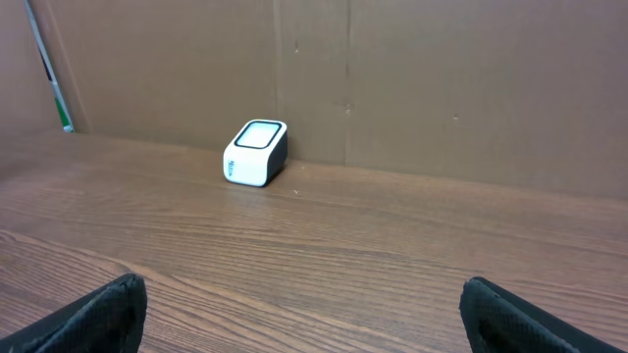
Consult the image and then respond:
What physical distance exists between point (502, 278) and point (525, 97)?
31.1 centimetres

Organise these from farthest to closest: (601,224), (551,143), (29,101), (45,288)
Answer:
(29,101) > (551,143) > (601,224) > (45,288)

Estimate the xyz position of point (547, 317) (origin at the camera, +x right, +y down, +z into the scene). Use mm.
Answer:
(52, 31, 69)

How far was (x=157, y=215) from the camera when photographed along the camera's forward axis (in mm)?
489

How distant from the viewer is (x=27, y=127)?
90.6cm

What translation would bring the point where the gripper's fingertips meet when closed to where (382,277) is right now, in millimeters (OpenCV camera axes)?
(81, 82, 269)

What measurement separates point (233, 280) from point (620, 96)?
603 millimetres

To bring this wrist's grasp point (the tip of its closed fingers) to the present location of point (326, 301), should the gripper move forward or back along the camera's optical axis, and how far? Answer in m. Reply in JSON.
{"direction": "forward", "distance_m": 0.237}

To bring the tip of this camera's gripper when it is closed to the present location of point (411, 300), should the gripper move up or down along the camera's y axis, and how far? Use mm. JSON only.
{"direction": "down", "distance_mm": 96}

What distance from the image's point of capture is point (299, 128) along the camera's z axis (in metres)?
0.665

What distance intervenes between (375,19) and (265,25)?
0.208 m

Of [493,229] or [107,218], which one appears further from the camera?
[107,218]

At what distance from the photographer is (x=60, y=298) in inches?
13.32

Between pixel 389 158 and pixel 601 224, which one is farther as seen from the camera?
pixel 389 158

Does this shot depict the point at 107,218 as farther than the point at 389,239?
Yes

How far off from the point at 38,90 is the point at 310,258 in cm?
100.4

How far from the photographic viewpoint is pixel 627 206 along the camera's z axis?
0.498 meters

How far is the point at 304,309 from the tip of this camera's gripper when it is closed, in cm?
24.9

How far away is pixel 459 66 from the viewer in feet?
1.704

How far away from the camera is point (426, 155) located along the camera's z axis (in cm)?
59.7

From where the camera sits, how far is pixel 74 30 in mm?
808

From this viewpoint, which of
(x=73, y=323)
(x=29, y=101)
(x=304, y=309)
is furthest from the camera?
(x=29, y=101)

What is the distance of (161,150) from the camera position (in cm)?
75.0

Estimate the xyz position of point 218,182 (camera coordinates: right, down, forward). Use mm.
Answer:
(-172, 14, 591)

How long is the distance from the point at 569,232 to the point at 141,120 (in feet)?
3.055

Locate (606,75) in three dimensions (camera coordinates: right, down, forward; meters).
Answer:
(0.432, -0.146, 0.461)

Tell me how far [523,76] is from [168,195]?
2.011 ft
